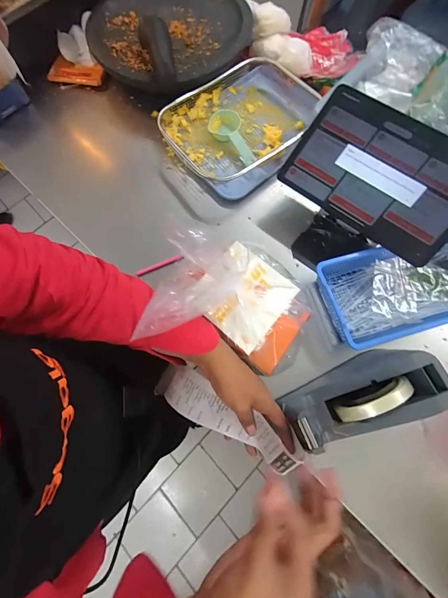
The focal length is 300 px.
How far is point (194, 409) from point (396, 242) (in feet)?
1.217

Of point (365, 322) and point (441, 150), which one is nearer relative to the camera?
point (441, 150)

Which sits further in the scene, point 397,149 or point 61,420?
point 397,149

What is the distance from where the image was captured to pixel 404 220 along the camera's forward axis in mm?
441

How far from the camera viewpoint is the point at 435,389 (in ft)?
1.297

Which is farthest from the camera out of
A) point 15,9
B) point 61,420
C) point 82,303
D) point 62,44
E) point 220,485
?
point 220,485

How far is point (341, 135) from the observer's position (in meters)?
0.433

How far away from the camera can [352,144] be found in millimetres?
434

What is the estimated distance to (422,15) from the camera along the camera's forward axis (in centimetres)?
118.0

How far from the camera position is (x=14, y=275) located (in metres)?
0.250

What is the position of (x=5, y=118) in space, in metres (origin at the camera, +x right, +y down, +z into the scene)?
(-0.462, -0.383, 0.543)

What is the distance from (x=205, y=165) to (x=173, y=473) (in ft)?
3.515

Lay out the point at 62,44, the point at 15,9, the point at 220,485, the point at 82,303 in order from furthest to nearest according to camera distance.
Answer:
the point at 220,485 > the point at 62,44 > the point at 15,9 > the point at 82,303

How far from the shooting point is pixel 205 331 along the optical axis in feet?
1.204

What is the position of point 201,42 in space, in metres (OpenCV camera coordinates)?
(-0.046, -0.548, 0.555)

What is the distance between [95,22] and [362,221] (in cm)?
67.7

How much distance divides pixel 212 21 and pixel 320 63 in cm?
25.4

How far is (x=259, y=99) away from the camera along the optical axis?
1.927ft

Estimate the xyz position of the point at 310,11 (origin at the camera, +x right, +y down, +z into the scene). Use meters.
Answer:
(0.447, -1.481, 1.356)

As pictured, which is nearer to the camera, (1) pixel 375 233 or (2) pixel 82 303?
(2) pixel 82 303

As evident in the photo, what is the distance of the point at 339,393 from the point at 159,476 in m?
0.953

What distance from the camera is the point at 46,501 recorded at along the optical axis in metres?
0.245

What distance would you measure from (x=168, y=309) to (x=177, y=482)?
109.2 centimetres
